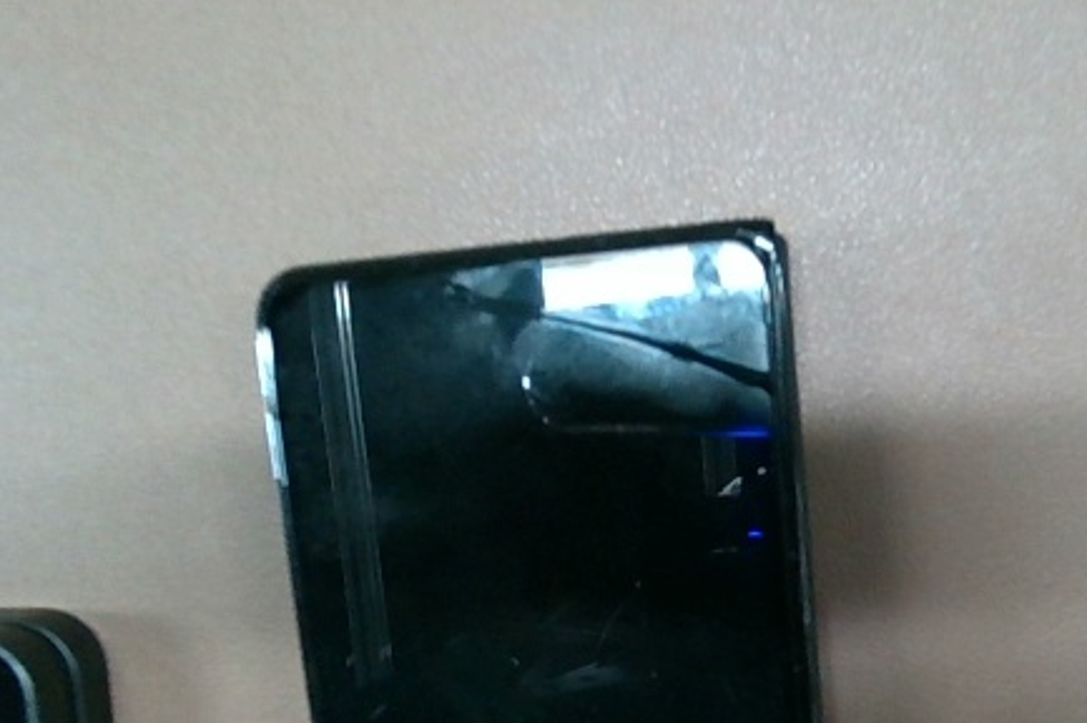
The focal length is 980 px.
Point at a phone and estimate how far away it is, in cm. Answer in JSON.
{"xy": [535, 443], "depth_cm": 12.6}
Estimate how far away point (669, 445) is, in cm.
12.5
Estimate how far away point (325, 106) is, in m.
0.133
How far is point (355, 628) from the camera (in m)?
0.132
